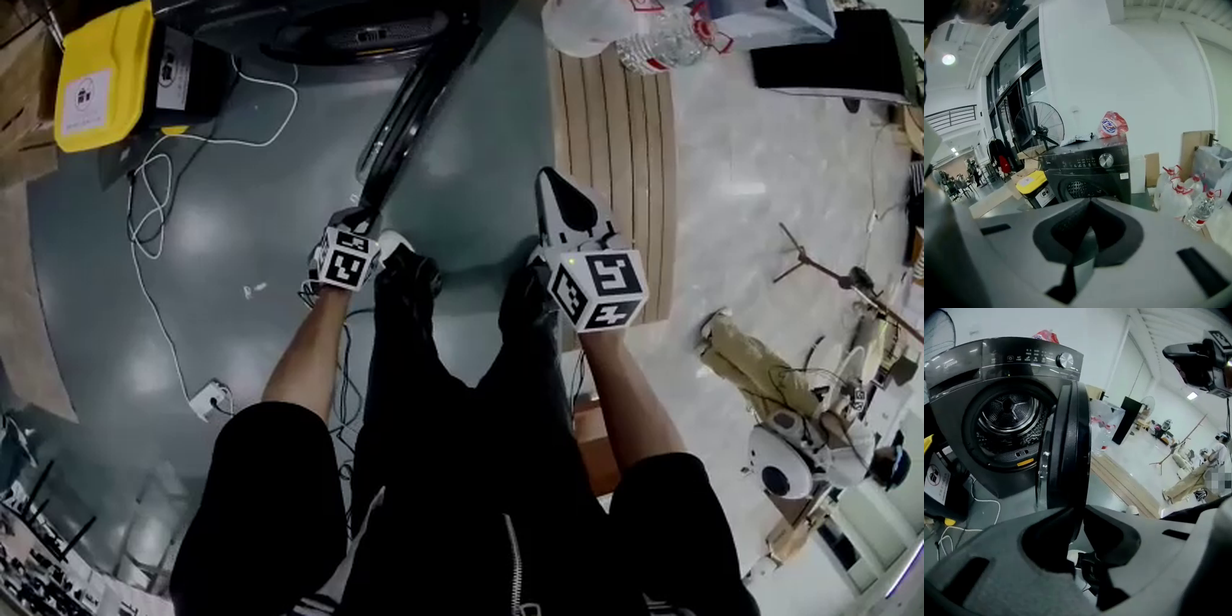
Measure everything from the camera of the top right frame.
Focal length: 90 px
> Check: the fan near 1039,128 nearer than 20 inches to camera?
no
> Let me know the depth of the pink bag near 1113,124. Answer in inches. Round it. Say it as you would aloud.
twenty-three inches
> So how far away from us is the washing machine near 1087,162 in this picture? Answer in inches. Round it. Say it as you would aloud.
eighteen inches
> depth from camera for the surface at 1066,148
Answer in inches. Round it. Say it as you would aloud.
twenty-four inches
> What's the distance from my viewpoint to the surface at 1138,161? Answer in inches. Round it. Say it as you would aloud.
thirty-five inches
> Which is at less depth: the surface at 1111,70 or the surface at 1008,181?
the surface at 1111,70
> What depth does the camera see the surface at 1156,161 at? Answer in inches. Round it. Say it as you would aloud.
thirty-six inches
